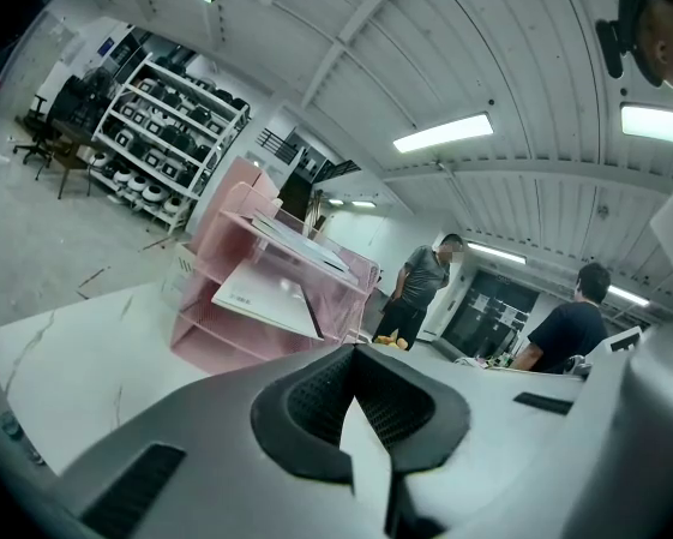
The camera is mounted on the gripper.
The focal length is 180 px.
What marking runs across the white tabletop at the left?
It has thin grey veins like those in marble.
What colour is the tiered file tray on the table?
Pink
What's the distance to the organizer located at [206, 340] from the camera position? Answer in m. Roughly is fine. Answer in a sentence.
The camera sees the organizer located at [206, 340] at a depth of 0.3 m.
Looking at this photo, is the spot at pixel [240, 124] farther from the camera than the spot at pixel [512, 232]? (yes/no)
No.
Measure the spot at pixel [329, 201] to the organizer located at [206, 340], straight line. Answer in m. Roughly is fine. Reply in plain English.
Straight-line distance, the spot at pixel [329, 201] to the organizer located at [206, 340]: 5.7 m.
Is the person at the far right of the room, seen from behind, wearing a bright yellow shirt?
No, that person's shirt is dark, not bright yellow.
